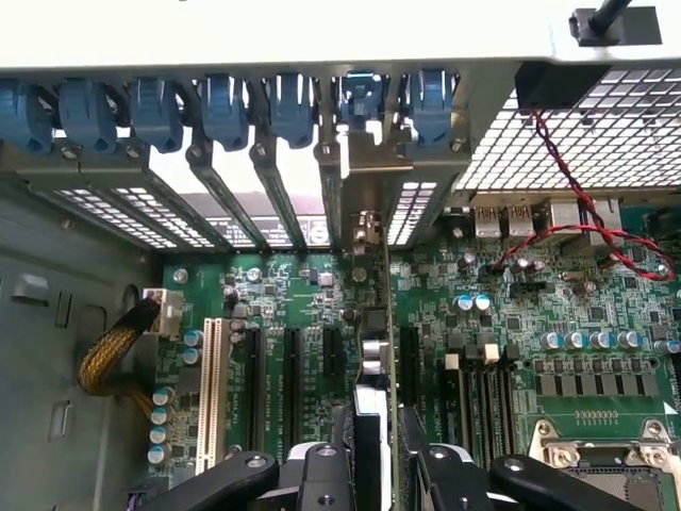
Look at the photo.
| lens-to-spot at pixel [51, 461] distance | 157 millimeters. |
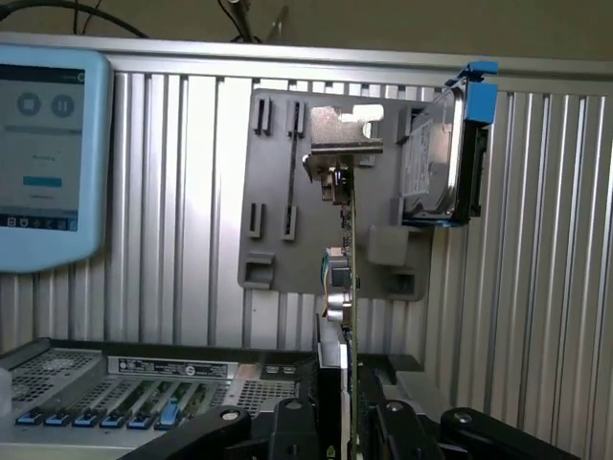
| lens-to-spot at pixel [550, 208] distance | 421 millimeters. |
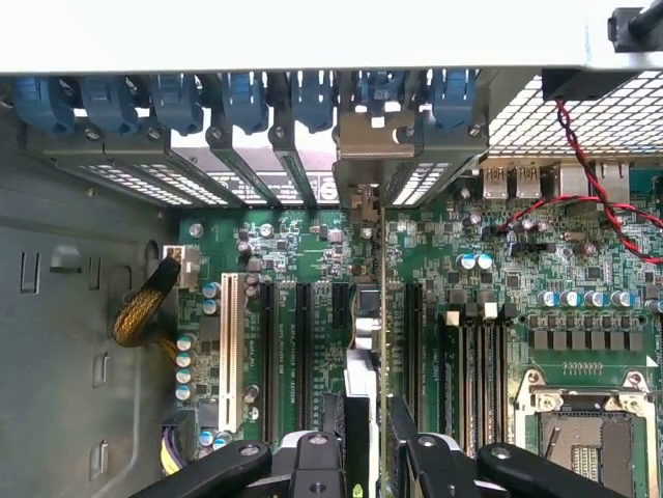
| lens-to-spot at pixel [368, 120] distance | 129 millimeters. |
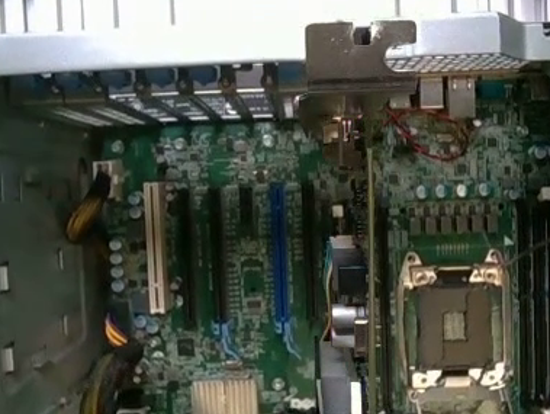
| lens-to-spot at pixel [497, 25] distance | 227 millimeters. |
